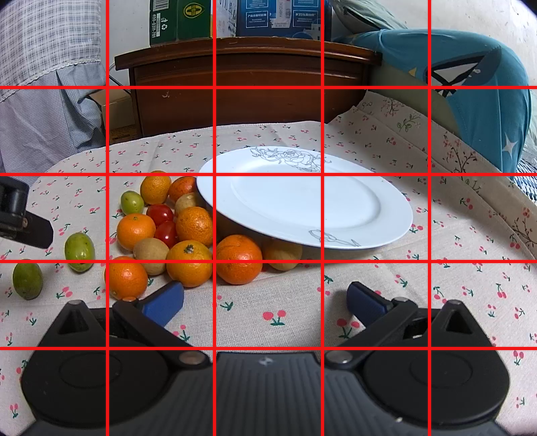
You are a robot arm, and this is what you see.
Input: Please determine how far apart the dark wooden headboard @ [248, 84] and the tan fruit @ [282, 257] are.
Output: approx. 36.7 cm
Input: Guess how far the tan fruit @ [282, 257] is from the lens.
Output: approx. 16.3 cm
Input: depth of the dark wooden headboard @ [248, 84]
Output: approx. 40.0 cm
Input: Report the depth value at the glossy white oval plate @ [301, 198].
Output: approx. 23.0 cm
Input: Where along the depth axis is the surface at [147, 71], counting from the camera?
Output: approx. 35.6 cm
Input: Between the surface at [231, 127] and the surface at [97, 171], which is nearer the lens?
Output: the surface at [97, 171]
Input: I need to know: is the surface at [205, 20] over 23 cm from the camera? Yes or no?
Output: yes
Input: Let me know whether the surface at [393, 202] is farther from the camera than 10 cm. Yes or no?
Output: yes
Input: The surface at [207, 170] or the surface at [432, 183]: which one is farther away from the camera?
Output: the surface at [432, 183]
